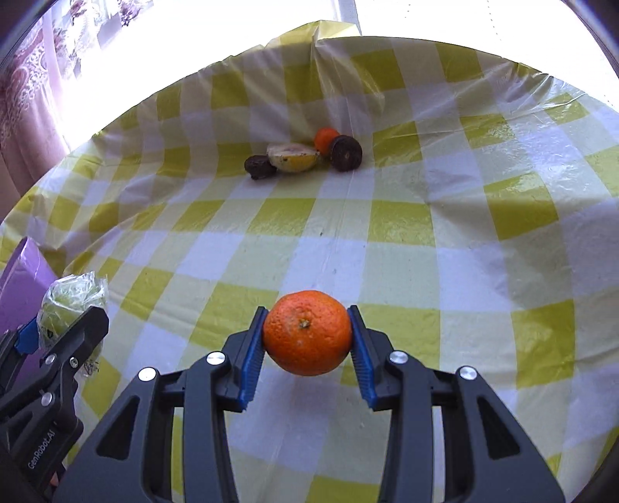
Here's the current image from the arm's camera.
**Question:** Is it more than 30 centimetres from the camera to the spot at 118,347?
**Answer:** No

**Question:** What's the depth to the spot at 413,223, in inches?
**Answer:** 7.5

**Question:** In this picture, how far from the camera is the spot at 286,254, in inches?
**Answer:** 7.6

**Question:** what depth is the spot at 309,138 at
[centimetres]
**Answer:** 28.9

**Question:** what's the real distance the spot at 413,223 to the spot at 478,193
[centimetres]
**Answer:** 6.7

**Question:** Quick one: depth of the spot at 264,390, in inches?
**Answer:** 4.9

